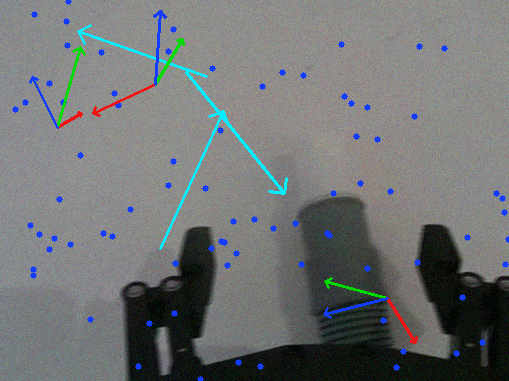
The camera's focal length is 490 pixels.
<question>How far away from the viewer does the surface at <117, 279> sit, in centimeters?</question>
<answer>22.2</answer>
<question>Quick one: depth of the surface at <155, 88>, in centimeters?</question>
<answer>26.0</answer>
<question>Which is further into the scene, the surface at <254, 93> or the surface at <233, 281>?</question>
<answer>surface at <254, 93></answer>
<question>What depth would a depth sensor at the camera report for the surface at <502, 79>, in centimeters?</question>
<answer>24.6</answer>
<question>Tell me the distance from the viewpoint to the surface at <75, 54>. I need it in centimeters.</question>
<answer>27.1</answer>
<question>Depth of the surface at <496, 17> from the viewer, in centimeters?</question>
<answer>26.5</answer>
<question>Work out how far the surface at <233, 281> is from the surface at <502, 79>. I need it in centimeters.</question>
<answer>17.4</answer>
